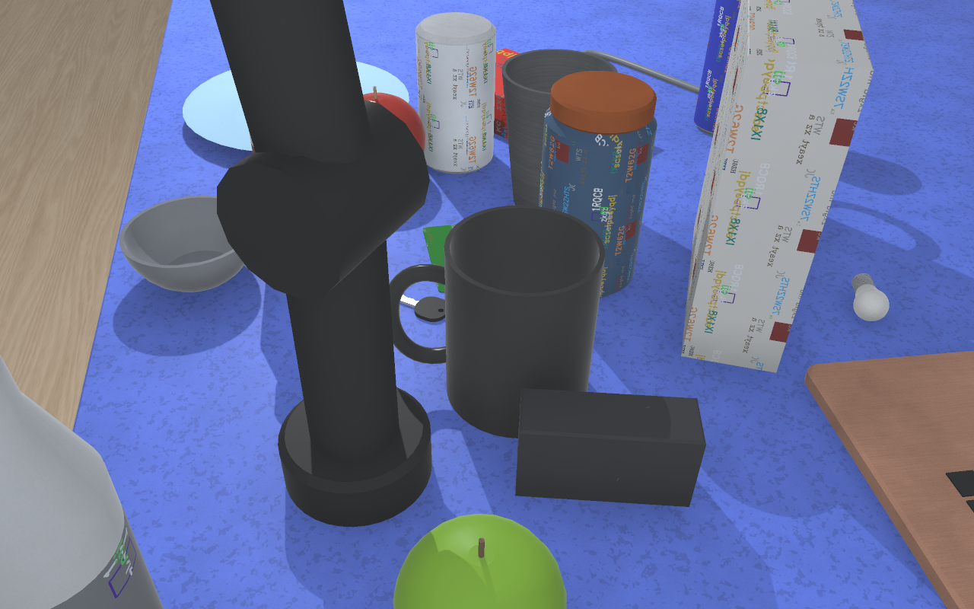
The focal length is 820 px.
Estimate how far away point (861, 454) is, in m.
0.46
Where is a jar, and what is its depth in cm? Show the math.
Pixel: (600, 161)
Opposite edges: (541, 174), (646, 190)
Size in the image = √((646 − 541)² + (190 − 174)²) = 106 px
True size ≈ 6.9 cm
Distance = focal length × true size ÷ size in the image = 820 × 6.9 ÷ 106 = 53.4 cm
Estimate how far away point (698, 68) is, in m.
0.92
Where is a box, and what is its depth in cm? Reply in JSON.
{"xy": [771, 174], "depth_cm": 45.0}
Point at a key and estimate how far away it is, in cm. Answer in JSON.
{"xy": [427, 307], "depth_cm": 57.2}
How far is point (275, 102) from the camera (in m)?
0.30
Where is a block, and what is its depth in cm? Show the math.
Pixel: (609, 447)
Opposite edges: (518, 441), (703, 453)
Size in the image = √((703 − 518)² + (453 − 441)²) = 185 px
True size ≈ 9.4 cm
Distance = focal length × true size ÷ size in the image = 820 × 9.4 ÷ 185 = 41.7 cm
